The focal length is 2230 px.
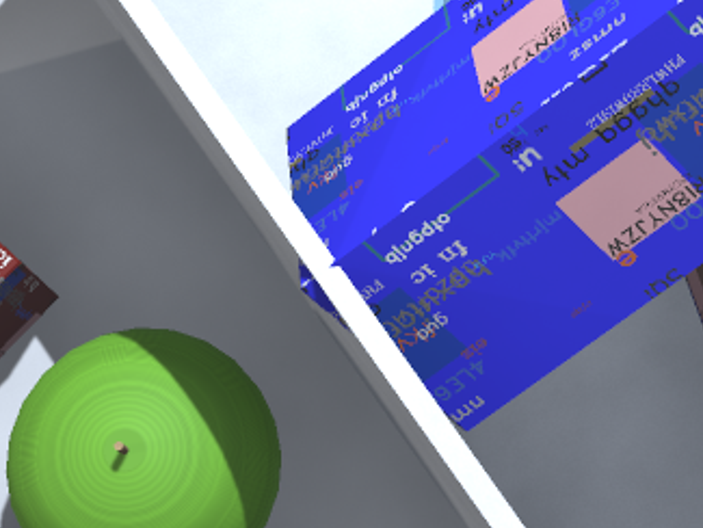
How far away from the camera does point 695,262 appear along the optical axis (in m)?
0.559

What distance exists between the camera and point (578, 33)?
1.762 ft

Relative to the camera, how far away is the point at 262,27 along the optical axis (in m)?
0.738

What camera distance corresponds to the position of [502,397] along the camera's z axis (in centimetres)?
57.9

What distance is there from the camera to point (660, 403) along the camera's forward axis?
2.315 feet
